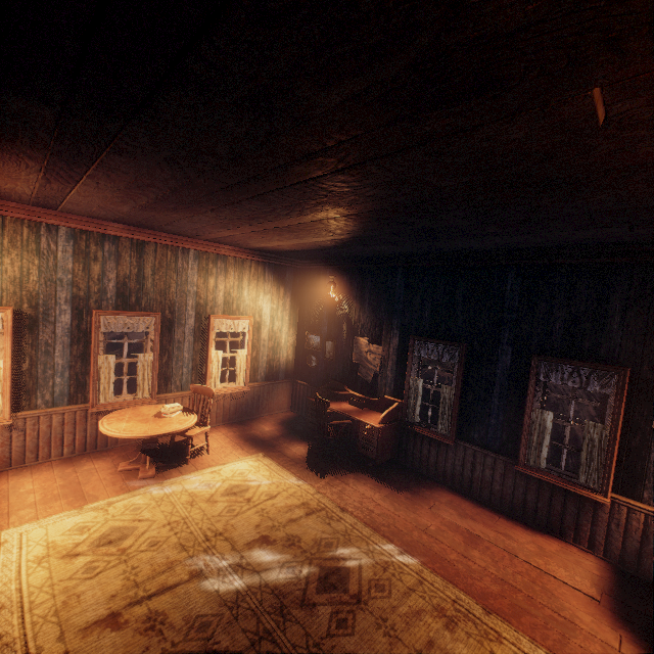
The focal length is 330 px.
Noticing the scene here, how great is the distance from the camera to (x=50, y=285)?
199 inches

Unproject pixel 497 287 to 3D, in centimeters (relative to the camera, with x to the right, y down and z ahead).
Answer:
(267, -62, 512)

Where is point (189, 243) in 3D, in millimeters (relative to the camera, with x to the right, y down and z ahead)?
(-2683, -1626, 6383)

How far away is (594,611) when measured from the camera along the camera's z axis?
3.39 meters

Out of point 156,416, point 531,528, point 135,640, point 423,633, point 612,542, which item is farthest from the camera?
point 156,416

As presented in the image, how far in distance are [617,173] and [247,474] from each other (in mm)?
5630

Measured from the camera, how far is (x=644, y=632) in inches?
126

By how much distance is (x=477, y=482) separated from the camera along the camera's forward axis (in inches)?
207

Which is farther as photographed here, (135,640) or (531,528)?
(531,528)

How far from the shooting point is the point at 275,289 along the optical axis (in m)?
7.98

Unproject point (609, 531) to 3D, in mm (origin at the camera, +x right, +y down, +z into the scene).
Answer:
(3554, 2577, 4113)

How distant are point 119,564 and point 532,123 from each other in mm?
5064

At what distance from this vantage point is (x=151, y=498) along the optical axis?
449 cm

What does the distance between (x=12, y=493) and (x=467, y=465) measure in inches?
261

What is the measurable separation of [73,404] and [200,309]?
8.71ft

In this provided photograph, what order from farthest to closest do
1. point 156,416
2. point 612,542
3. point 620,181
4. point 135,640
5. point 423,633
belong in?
1. point 156,416
2. point 612,542
3. point 423,633
4. point 135,640
5. point 620,181

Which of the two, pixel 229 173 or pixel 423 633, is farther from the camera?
pixel 423 633

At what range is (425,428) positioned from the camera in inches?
232

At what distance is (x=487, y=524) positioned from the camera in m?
4.66

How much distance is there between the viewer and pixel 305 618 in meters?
2.98

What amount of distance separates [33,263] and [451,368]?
18.1m

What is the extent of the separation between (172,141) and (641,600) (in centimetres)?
637

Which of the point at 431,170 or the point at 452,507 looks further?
the point at 452,507
